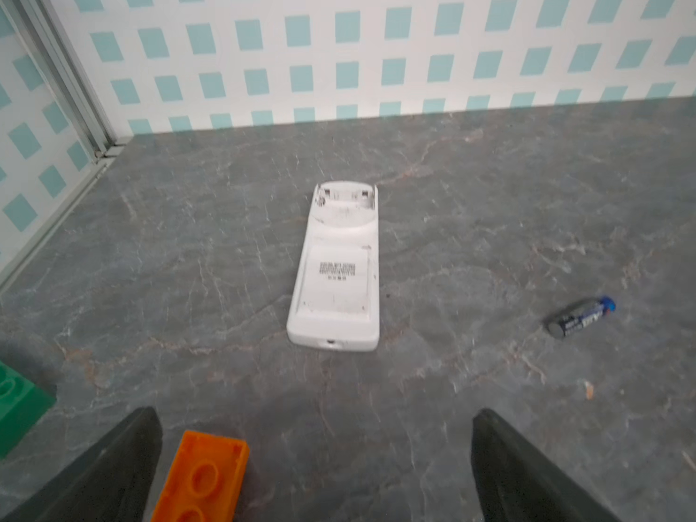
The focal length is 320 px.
Q: Give the depth of the orange brick relative to the camera.
Options: 5.4 in | 8.6 in | 13.7 in | 21.9 in
A: 5.4 in
Q: Please check if the white remote's width goes beyond 1.2 in.
Options: Yes | No
A: Yes
Q: Checking: how far is the white remote from my camera right now?
Options: 4.5 in | 7.5 in
A: 7.5 in
